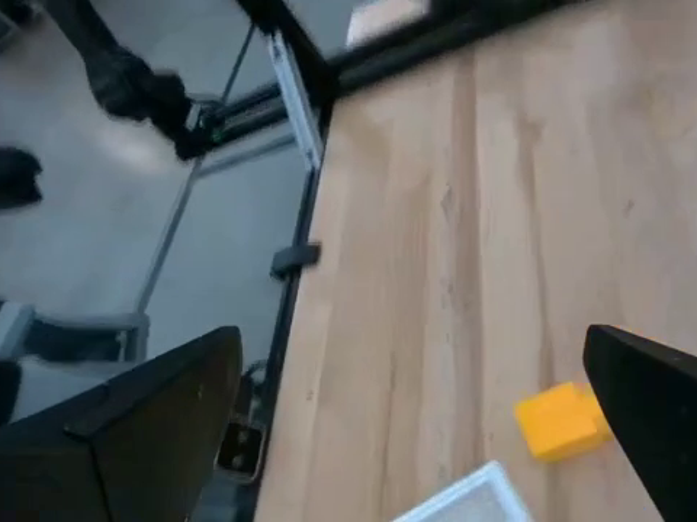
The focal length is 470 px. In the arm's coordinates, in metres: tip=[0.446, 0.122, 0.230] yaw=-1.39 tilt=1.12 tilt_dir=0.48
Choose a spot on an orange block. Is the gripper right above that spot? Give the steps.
Orange block: pixel (559, 418)
Spot straight below the gripper: (593, 510)
Gap right in the image ≈ -0.001 m
Gap up in the image ≈ 0.041 m
Image right, in the arm's axes = (cos(yaw), sin(yaw)) = (cos(-1.39), sin(-1.39)) = (0.180, -0.984)
Image up, in the arm's axes = (-sin(yaw), cos(yaw)) = (0.984, 0.180)
Move = gap right × image right + gap up × image up = -0.001 × (0.180, -0.984) + 0.041 × (0.984, 0.180) = (0.040, 0.008) m
Target = tip + move = (0.446, 0.122) + (0.040, 0.008) = (0.486, 0.130) m
Length of the move = √(0.040² + 0.008²) = 0.041 m
Lined up (within 0.02 m)? 0.041 ≥ 0.02, so no
